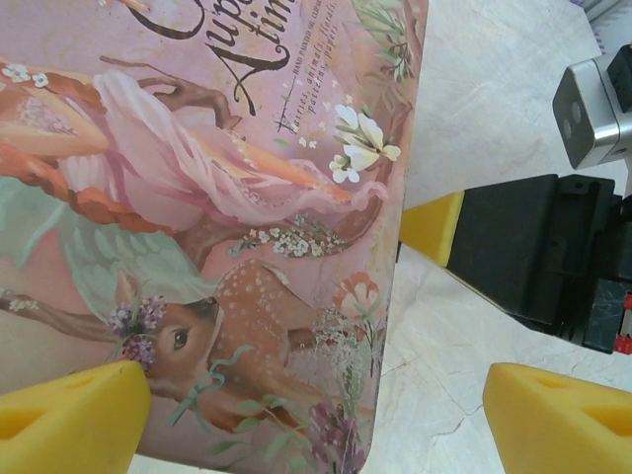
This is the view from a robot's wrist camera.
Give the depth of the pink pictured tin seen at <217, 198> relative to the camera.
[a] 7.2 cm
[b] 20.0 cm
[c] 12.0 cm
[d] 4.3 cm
[c] 12.0 cm
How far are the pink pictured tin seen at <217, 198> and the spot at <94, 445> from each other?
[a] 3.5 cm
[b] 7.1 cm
[b] 7.1 cm
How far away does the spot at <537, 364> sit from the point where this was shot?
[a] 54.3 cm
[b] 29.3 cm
[b] 29.3 cm
